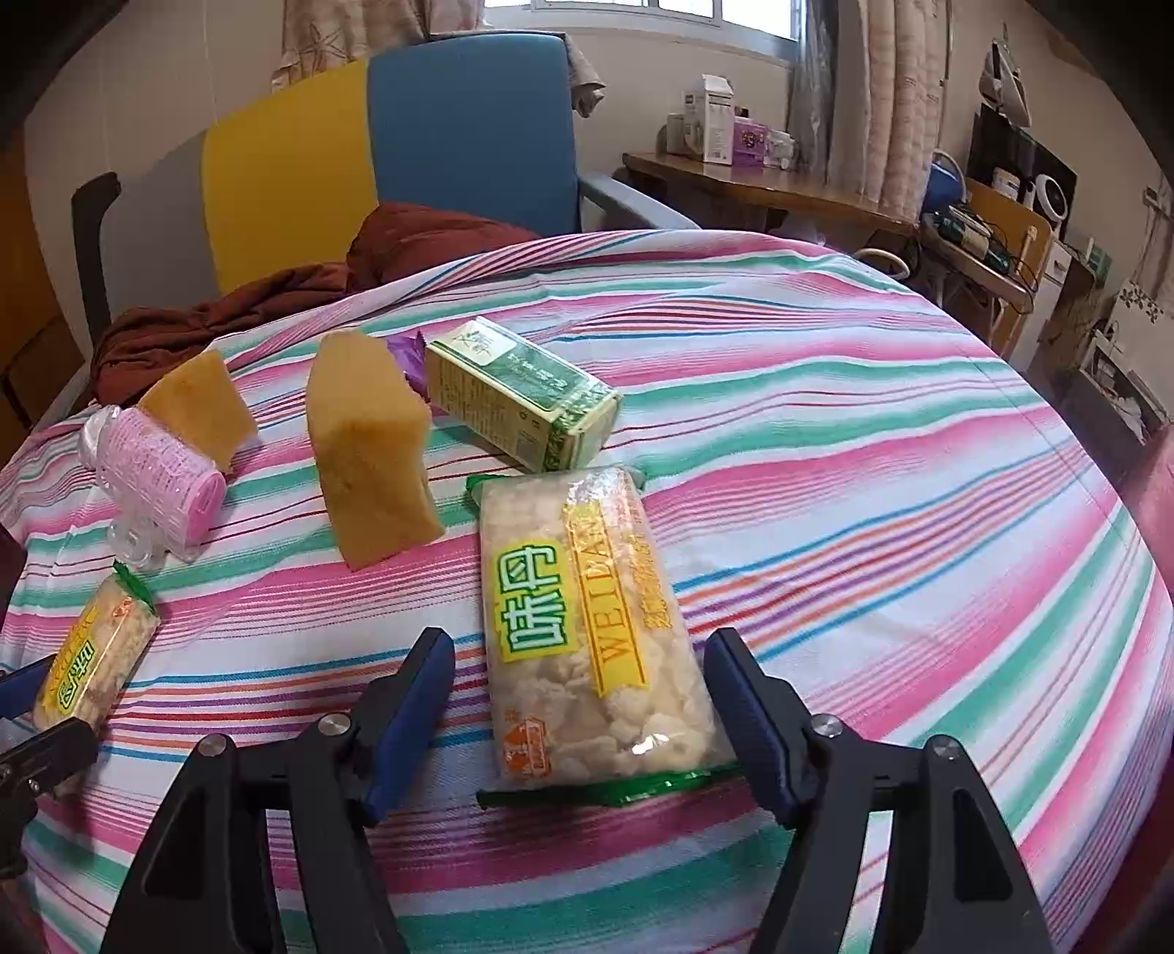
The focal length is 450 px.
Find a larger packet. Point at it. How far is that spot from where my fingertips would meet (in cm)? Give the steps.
Where the fingertips would meet: at (580, 637), depth ≈ 12.9 cm
Larger packet: at (596, 687), depth ≈ 9.5 cm
Ahead = object depth - fingertip depth = 9.5 - 12.9 = -3.4 cm
Right of the fingertips ≈ 0.3 cm
Down from the fingertips ≈ 0.2 cm
Distance = √(ahead² + right² + down²) = √((-3.4)² + 0.3² + 0.2²) = 3.4 cm
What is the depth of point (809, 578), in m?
0.133
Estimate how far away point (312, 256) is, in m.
0.638
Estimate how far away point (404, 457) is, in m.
0.118
